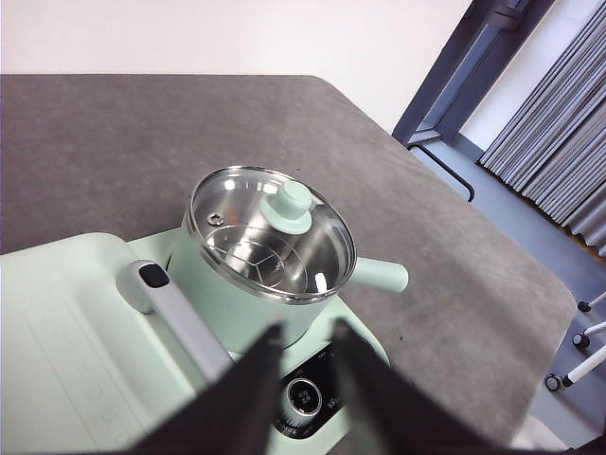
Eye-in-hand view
Quick one: pixel 343,198 or the table seen at 141,141, which is farther out from the camera?
=> pixel 343,198
Could you estimate how far pixel 309,422 is from the camera? [mm]
=> 360
I'd like to know the distance between pixel 176,165 and the table seen at 141,141. [mm]
=> 60
distance camera pixel 176,165
[mm]
=> 608
Pixel 178,118 is how far from the camera? [mm]
=> 691
Which object has the greater depth, pixel 289,296 or pixel 348,161?
=> pixel 348,161
What's the distance to pixel 93,31 from the camera position? [mm]
=> 638
